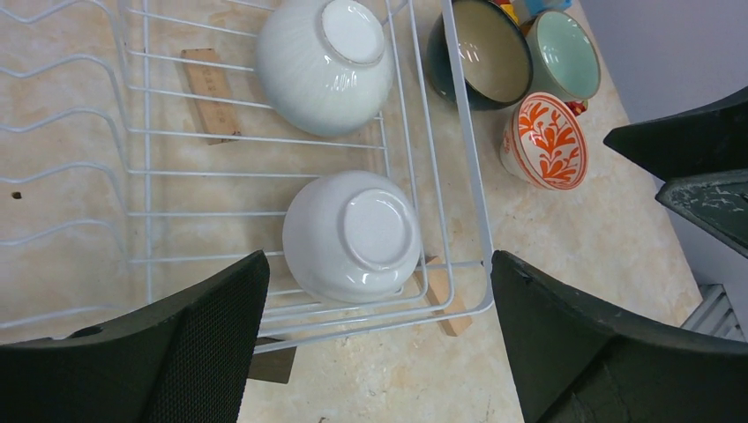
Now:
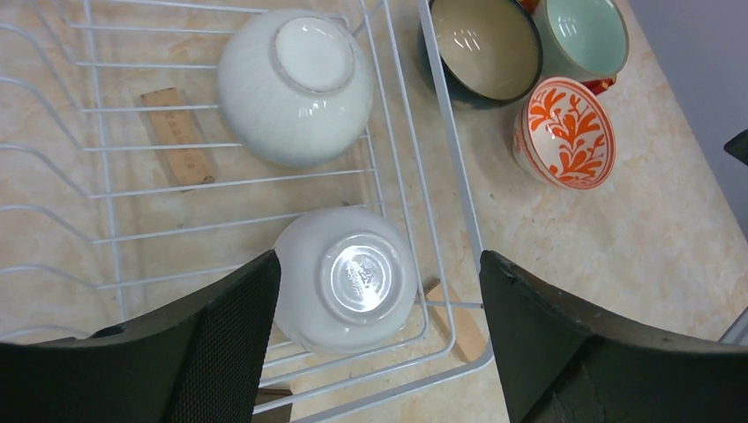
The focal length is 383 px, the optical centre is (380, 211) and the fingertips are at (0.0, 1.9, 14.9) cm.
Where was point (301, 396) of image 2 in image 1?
[307, 342]
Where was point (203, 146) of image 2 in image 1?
[237, 103]
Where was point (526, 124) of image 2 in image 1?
[516, 128]
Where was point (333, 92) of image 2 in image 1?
[366, 65]
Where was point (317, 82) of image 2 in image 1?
[354, 54]
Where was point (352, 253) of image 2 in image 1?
[371, 206]
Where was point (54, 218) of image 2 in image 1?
[87, 151]
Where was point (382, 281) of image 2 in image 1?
[395, 235]
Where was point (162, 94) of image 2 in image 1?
[202, 53]
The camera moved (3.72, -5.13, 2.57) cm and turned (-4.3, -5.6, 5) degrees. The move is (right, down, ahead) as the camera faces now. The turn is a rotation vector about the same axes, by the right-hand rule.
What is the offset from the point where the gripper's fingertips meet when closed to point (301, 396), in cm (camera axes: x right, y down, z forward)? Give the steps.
Match in image 1: (307, 342)
Lens distortion: small
With the camera's turn undone = (307, 342) rotated by (4.3, 5.6, -5) degrees = (356, 313)
Disparity in y = 313 - 396 = -83 px
Pixels from centre = 313 - 211 = 102 px
Depth = (focal length · move down - pixels from centre · move ahead) / disparity = (383 · (-5.13) - 102 · 2.57) / (-83) = (-1964.79 - 262.14) / (-83) = -2226.93 / (-83) = 26.8 cm
Right of the camera = (x - centre x) · depth / focal length = (301 - 380) · 26.8 / 383 = -5.5 cm
Down from the camera = (y - centre y) · depth / focal length = (396 - 211) · 26.8 / 383 = 12.9 cm
From the fingertips = (right, down, depth) - fingertips = (-5.5, 12.9, 26.8) - (0.0, 1.9, 14.9) = (-5.5, 11.0, 11.9) cm
Between the fingers? no
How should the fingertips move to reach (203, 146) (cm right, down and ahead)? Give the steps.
Match in image 1: (237, 103)
Lens distortion: small
With the camera's turn undone = (237, 103) rotated by (4.3, 5.6, -5) degrees = (266, 87)
Disparity in x = 266 - 203 = 63 px
Pixels from centre = 266 - 380 = -114 px
Depth = (focal length · move right - pixels from centre · move ahead) / disparity = (383 · 3.72 - (-114) · 2.57) / 63 = (1424.76 - (-292.98)) / 63 = 1717.74 / 63 = 27.3 cm
Right of the camera = (x - centre x) · depth / focal length = (203 - 380) · 27.3 / 383 = -12.6 cm
Down from the camera = (y - centre y) · depth / focal length = (146 - 211) · 27.3 / 383 = -4.6 cm
From the fingertips = (right, down, depth) - fingertips = (-12.6, -4.6, 27.3) - (0.0, 1.9, 14.9) = (-12.6, -6.5, 12.4) cm
Between the fingers? no
